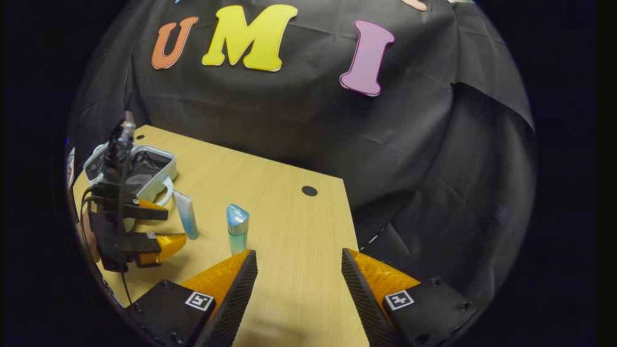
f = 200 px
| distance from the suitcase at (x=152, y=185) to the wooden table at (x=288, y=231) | 382 millimetres. |
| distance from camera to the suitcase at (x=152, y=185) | 375 millimetres. |
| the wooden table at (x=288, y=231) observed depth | 476 millimetres. |
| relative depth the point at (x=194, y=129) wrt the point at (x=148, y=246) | 579 millimetres. |
